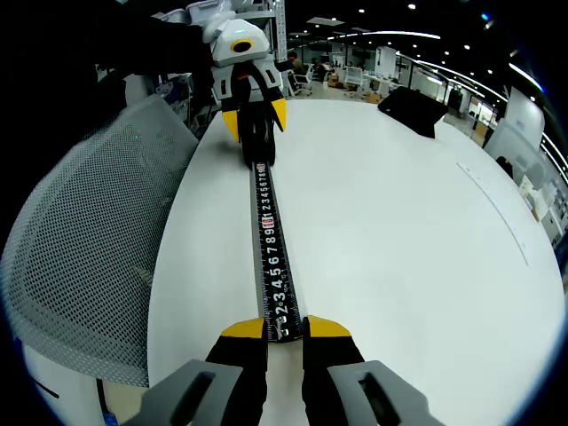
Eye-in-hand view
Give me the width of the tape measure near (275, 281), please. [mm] I'd put it at 27 mm.
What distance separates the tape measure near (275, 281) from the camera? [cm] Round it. Its depth is about 14 cm.
